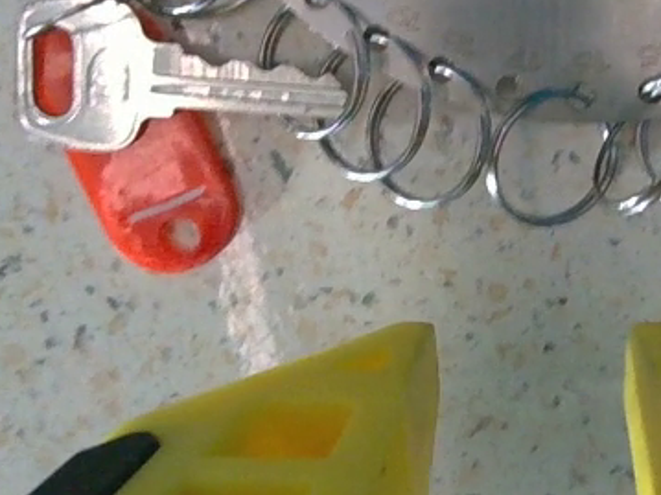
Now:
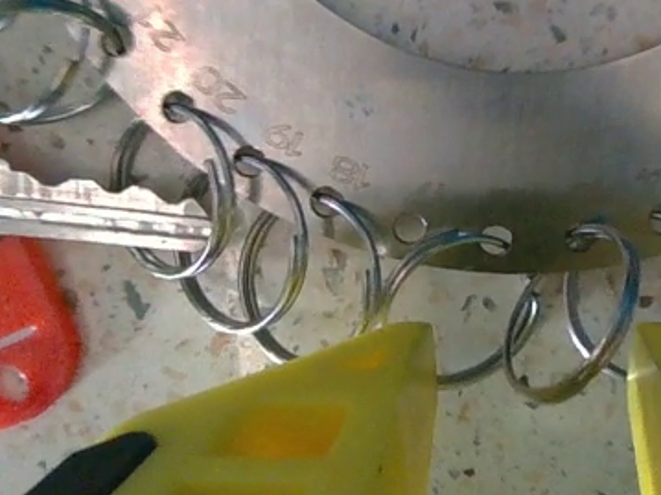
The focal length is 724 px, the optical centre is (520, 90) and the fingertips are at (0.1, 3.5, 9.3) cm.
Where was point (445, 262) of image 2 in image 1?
[539, 118]
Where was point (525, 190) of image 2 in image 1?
[602, 54]
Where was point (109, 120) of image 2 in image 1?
[262, 9]
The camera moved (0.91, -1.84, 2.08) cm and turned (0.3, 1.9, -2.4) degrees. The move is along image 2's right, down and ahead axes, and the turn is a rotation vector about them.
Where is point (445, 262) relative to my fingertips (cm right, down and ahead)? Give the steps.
Same point in image 1: (539, 118)
Lens distortion: small
Corrected for the turn = (539, 118) rotated by (-0.3, -1.9, 2.4) degrees = (514, 122)
Disparity in y = 122 - 262 = -140 px
Pixels from centre = 122 - 90 = 32 px
Depth = (focal length * move down - pixels from centre * move ahead) / disparity = (724 * (-1.84) - 32 * 2.08) / (-140) = (-1332.16 - 66.56) / (-140) = -1398.72 / (-140) = 10.0 cm
Right of the camera = (x - centre x) * depth / focal length = (445 - 520) * 10.0 / 724 = -1.0 cm
Down from the camera = (y - centre y) * depth / focal length = (262 - 90) * 10.0 / 724 = 2.4 cm
From the fingertips = (right, down, depth) - fingertips = (-1.0, 2.4, 10.0) - (0.1, 3.5, 9.3) = (-1.1, -1.1, 0.7) cm
Would closing now pinch that exact spot? maybe
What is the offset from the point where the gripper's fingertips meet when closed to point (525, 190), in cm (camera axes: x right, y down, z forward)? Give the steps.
Same point in image 1: (602, 54)
Lens distortion: small
Corrected for the turn = (602, 54) rotated by (-0.3, -1.9, 2.4) degrees = (579, 61)
Disparity in y = 61 - 190 = -129 px
Pixels from centre = 61 - 90 = -29 px
Depth = (focal length * move down - pixels from centre * move ahead) / disparity = (724 * (-1.84) - (-29) * 2.08) / (-129) = (-1332.16 - (-60.32)) / (-129) = -1271.84 / (-129) = 9.9 cm
Right of the camera = (x - centre x) * depth / focal length = (525 - 520) * 9.9 / 724 = 0.1 cm
Down from the camera = (y - centre y) * depth / focal length = (190 - 90) * 9.9 / 724 = 1.4 cm
From the fingertips = (right, down, depth) - fingertips = (0.1, 1.4, 9.9) - (0.1, 3.5, 9.3) = (0.0, -2.1, 0.6) cm
Would closing now pinch that exact spot? maybe
